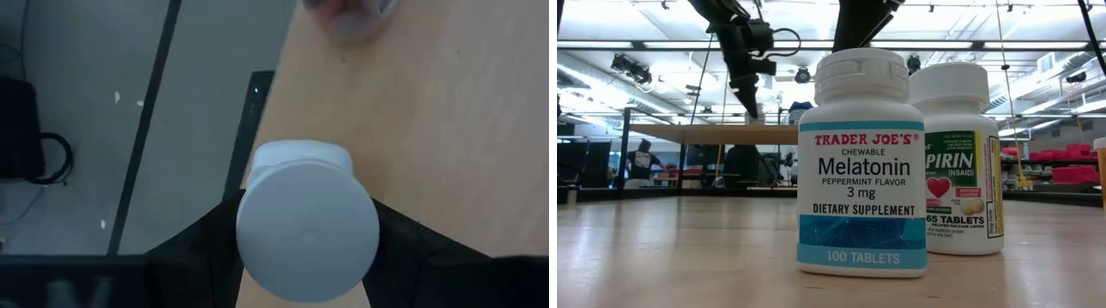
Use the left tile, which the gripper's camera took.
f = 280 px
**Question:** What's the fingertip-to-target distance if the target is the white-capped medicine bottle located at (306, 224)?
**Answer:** Approximately 1.4in.

